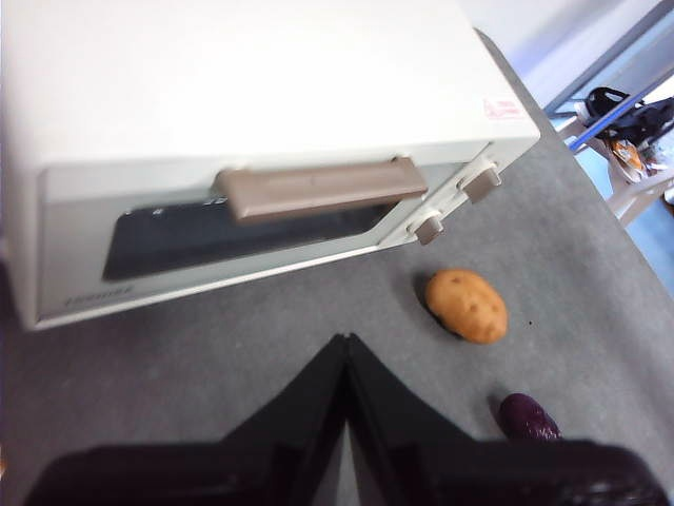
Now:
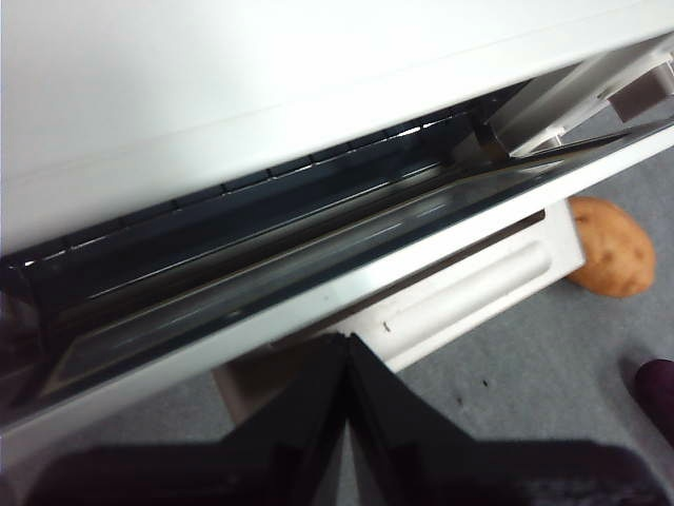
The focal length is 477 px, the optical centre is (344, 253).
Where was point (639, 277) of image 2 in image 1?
[496, 324]
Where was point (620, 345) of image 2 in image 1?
[488, 384]
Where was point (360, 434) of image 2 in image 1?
on the gripper
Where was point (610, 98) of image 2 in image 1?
[464, 189]
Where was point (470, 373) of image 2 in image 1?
hidden
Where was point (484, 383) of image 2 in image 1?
hidden
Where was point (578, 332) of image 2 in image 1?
[457, 371]
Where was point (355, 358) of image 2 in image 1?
on the gripper
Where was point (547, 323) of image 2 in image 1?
[434, 361]
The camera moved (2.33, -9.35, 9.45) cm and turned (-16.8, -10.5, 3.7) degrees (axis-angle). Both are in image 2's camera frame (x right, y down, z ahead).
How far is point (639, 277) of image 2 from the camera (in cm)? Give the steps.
Match in image 1: (496, 324)
Lens distortion: small
With the camera's turn undone = (496, 324) rotated by (16.8, 10.5, -3.7) degrees = (601, 169)
Parallax in y = 169 − 277 = -108 px
Pixels from centre = 169 − 253 = -84 px
Depth = (focal length × move down − pixels from centre × move ahead) / parallax = (477 × (-9.35) − (-84) × 9.45) / (-108) = (-4459.95 − (-793.8)) / (-108) = -3666.15 / (-108) = 33.9 cm
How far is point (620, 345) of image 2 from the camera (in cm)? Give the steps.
Match in image 1: (488, 384)
Lens distortion: small
With the camera's turn undone = (488, 384) rotated by (16.8, 10.5, -3.7) degrees = (588, 232)
Parallax in y = 232 − 345 = -113 px
Pixels from centre = 232 − 253 = -21 px
Depth = (focal length × move down − pixels from centre × move ahead) / parallax = (477 × (-9.35) − (-21) × 9.45) / (-113) = (-4459.95 − (-198.45)) / (-113) = -4261.5 / (-113) = 37.7 cm
